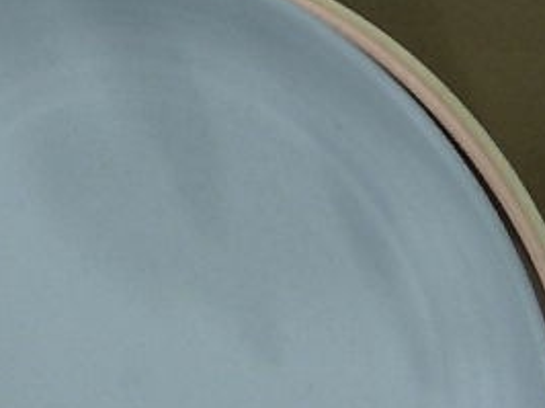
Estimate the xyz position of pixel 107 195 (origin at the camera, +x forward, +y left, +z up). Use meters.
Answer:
(0.267, 0.046, 0.002)

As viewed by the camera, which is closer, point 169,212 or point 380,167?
point 380,167

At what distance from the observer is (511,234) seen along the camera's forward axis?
204mm

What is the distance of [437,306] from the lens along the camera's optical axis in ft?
0.75

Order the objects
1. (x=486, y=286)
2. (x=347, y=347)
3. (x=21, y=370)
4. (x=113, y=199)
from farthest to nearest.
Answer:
(x=21, y=370) → (x=113, y=199) → (x=347, y=347) → (x=486, y=286)

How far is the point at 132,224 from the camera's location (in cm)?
26.6

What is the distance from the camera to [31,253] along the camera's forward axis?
11.16 inches

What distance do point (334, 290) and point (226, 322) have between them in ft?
0.11

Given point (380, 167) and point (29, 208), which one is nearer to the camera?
point (380, 167)

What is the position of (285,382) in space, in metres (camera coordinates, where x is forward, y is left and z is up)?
(0.256, -0.004, -0.047)

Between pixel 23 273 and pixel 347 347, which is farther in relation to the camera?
pixel 23 273

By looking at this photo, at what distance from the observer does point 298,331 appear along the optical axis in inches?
9.86

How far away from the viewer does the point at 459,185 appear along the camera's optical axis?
0.21 m

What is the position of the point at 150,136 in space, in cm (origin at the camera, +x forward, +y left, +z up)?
(25.5, 3.3, 1.8)

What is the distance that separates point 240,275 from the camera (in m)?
0.26

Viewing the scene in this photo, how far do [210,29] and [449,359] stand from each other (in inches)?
3.86

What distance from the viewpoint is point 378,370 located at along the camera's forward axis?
0.24m

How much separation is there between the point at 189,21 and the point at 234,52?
1.3 cm

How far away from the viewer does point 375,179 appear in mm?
228

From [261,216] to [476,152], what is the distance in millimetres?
65

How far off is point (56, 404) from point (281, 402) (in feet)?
0.25

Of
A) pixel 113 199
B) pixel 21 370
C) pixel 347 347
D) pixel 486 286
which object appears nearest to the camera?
pixel 486 286

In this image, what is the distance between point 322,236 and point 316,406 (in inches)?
1.81
